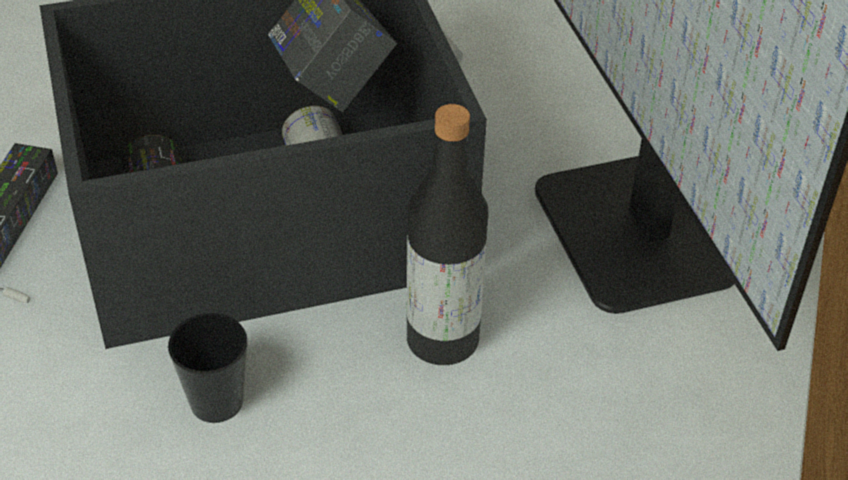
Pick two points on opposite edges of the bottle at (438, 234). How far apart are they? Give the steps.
Real size ≈ 7.3 cm
Edge pixels: (408, 234), (486, 235)
Size in pixels = √((486 - 408)² + (235 - 234)²) = 78 px
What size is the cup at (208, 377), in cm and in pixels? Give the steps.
Real size ≈ 10.7 cm
Edge pixels: (208, 313), (208, 422)
Size in pixels = 422 - 313 = 109 px
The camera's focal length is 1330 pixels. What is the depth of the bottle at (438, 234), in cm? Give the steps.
Depth = focal length × real size / size in pixels = 1330 × 7.3 / 78 = 124.5 cm
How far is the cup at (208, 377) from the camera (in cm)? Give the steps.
Depth = focal length × real size / size in pixels = 1330 × 10.7 / 109 = 130.6 cm
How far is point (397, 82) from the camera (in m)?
1.59
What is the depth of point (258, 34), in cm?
150.0
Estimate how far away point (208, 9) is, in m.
1.46
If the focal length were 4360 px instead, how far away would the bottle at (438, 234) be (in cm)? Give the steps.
Depth = focal length × real size / size in pixels = 4360 × 7.3 / 78 = 408.1 cm
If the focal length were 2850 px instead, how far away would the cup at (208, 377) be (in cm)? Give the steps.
Depth = focal length × real size / size in pixels = 2850 × 10.7 / 109 = 279.8 cm
